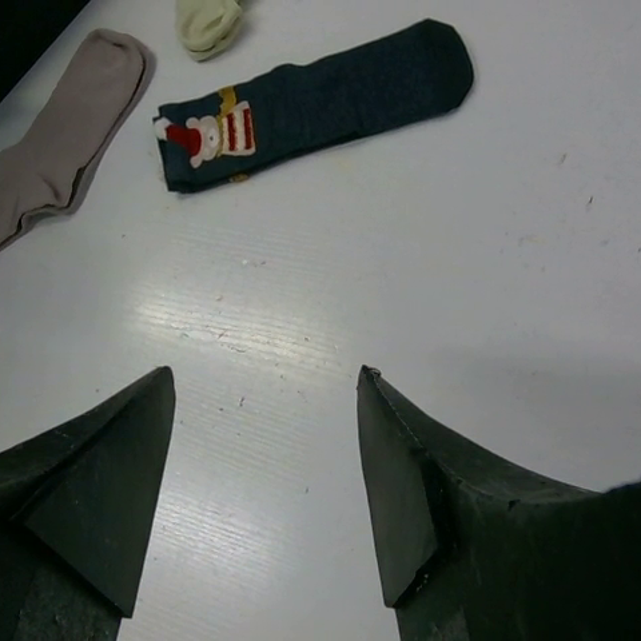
Input: If you edit the photo so the navy sock @ (325, 100) and the dusty-pink sock @ (44, 167) trade places, would the navy sock @ (325, 100) then be on the left or right of the dusty-pink sock @ (44, 167)?
Output: Left.
Input: The navy sock @ (325, 100) is not as close as the dusty-pink sock @ (44, 167) to which side edge of the photo, left or right?
Output: Left.
